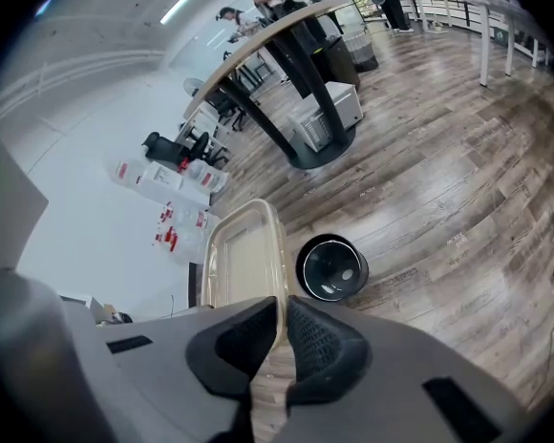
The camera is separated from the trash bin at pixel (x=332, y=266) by 63.5 centimeters.
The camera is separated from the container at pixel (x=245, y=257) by 16.3 centimeters.
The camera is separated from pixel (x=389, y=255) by 53.9 centimeters.
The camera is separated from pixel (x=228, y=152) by 221.5 centimeters.
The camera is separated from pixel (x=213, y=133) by 353.3 centimeters.
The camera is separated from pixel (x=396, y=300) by 45.6 centimeters.
